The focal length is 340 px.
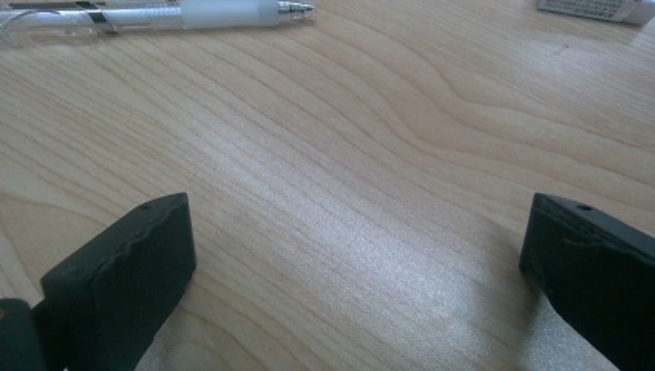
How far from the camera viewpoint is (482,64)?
0.431ft

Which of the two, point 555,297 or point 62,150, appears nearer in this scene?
point 555,297

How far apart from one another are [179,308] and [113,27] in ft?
0.385

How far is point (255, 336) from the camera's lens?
8.8 cm

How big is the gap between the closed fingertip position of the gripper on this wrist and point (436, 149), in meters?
0.034

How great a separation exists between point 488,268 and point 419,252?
2.0 cm

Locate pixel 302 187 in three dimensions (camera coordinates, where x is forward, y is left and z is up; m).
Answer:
(0.108, 0.008, -0.001)

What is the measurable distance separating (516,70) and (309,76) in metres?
0.081

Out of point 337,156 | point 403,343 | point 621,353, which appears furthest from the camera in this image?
point 337,156

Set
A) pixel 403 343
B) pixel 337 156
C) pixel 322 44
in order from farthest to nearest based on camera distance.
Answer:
pixel 322 44
pixel 337 156
pixel 403 343

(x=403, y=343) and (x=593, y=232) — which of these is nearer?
(x=593, y=232)

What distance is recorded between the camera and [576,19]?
14.3 cm

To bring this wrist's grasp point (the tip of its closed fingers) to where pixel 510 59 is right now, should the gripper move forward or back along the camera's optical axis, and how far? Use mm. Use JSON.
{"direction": "forward", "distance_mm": 20}

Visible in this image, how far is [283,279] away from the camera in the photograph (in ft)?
0.311

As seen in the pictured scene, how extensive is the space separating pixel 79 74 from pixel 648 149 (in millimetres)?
209

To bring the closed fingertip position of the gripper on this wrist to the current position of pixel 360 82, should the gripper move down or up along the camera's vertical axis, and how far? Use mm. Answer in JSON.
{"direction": "up", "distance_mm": 45}

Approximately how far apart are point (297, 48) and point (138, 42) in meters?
0.067

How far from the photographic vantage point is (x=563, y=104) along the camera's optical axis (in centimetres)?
12.2

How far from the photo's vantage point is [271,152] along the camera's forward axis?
0.114m

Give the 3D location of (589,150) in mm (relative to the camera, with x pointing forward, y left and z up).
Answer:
(113, -89, 12)

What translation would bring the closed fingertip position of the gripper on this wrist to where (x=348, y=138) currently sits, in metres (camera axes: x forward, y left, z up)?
(0.004, 0.001, 0.023)

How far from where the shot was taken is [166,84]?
12.8 cm

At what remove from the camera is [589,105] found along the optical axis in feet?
0.399

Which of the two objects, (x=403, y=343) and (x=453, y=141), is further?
(x=453, y=141)

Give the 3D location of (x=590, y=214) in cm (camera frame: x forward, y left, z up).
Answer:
(6.9, -5.5, -0.6)

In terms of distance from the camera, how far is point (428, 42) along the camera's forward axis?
0.449 ft

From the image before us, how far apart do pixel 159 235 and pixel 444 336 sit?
7.4 cm
